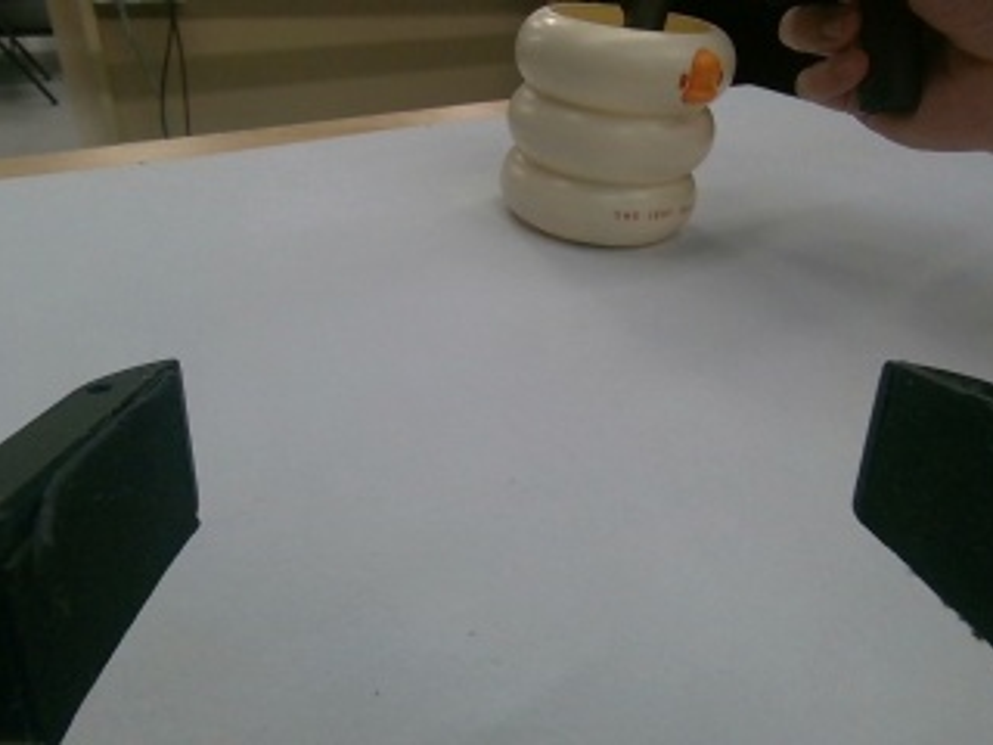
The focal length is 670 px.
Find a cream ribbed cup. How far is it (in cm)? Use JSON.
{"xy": [609, 147], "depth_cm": 30.2}
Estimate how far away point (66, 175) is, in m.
0.362
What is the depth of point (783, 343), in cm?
27.3
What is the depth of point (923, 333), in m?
0.287
